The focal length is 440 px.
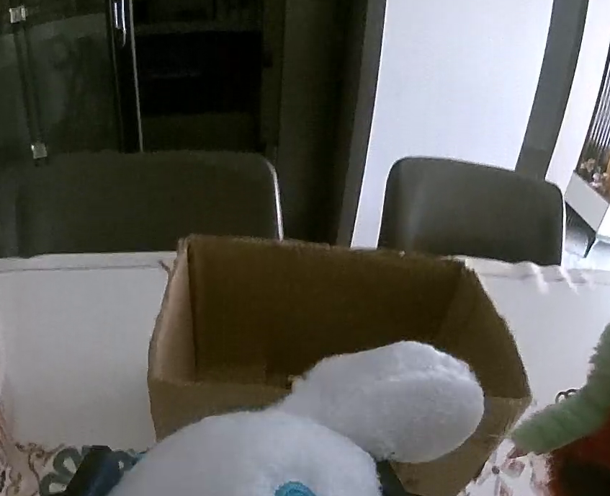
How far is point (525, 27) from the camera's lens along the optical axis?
1.243 metres

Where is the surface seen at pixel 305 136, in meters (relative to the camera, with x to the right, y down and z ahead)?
(0.009, -0.421, 1.641)

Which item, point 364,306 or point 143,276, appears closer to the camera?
point 364,306

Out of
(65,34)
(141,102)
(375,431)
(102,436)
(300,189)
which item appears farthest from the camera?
(300,189)

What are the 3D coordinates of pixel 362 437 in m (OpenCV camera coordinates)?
(0.015, 0.045, 0.099)

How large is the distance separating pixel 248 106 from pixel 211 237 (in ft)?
4.291

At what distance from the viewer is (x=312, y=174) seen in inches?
68.44

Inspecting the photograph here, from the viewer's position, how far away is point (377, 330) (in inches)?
15.43

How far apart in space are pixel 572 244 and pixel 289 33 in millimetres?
2141

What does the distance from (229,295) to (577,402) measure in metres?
0.292

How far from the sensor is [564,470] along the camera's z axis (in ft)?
0.386

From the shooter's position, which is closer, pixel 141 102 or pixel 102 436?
pixel 102 436

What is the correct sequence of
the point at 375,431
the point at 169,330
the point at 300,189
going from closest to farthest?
the point at 375,431 → the point at 169,330 → the point at 300,189

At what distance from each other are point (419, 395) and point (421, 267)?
26.4 cm

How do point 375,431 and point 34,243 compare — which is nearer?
point 375,431

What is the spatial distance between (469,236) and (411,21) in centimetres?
86.0

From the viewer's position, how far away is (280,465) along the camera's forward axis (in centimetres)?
8.1

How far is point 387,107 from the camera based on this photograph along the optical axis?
137.1 cm

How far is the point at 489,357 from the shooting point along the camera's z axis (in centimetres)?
30.3

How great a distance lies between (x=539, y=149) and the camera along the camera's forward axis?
290.2 centimetres

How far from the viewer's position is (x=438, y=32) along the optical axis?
124.4cm

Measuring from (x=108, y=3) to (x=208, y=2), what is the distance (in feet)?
1.059

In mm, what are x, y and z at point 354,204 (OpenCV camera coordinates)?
(174, -154, 1540)
